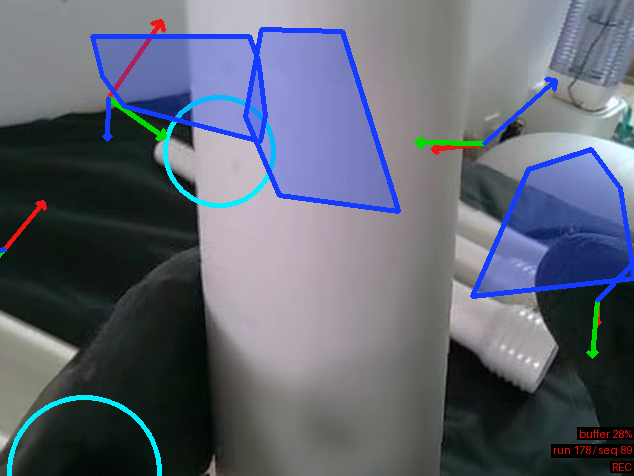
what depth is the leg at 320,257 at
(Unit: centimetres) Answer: 6.3
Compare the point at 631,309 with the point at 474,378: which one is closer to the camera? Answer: point at 631,309
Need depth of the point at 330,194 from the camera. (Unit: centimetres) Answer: 6.1
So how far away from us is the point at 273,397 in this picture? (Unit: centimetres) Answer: 6.8
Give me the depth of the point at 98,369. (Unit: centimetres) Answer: 6.5
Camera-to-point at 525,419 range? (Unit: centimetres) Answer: 39.2
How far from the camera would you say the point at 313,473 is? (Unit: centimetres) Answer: 7.0
